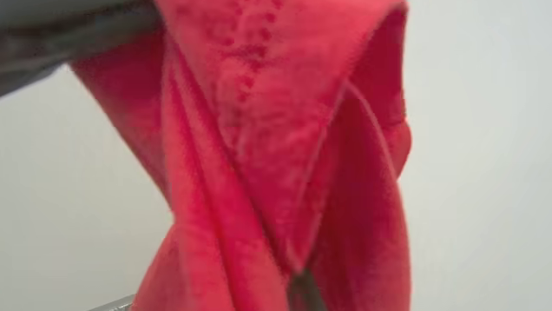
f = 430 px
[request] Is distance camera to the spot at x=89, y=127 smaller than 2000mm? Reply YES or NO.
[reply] YES.
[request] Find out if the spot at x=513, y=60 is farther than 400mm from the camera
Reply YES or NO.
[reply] YES.
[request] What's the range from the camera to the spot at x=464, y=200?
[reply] ~662mm.
